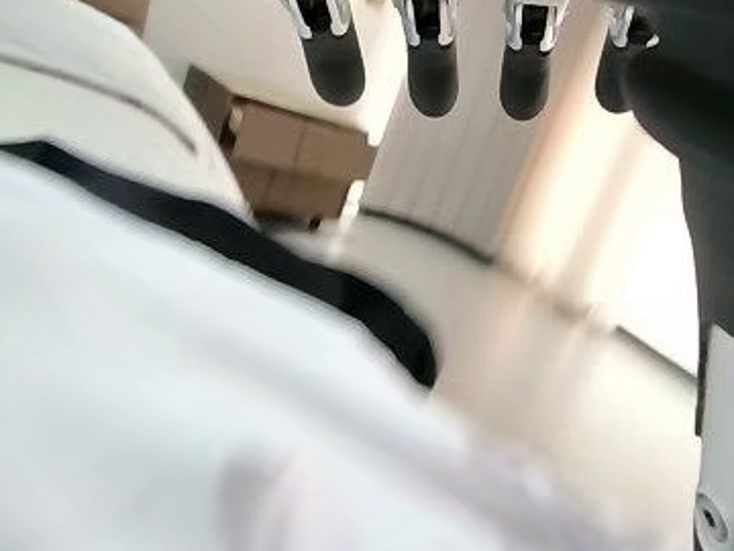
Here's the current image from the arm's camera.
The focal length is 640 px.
the point at <686, 39> depth value (inches):
2.0
nearer the camera, the point at <732, 541> or the point at <323, 21>:
point at <732, 541>
distant one of the point at <704, 178>, the point at <449, 39>:
point at <449, 39>
farther from camera (the point at <692, 190> vs the point at <298, 11>):
point at <298, 11>
Euclidean the point at <449, 39>–the point at <686, 39> (inches):
4.3
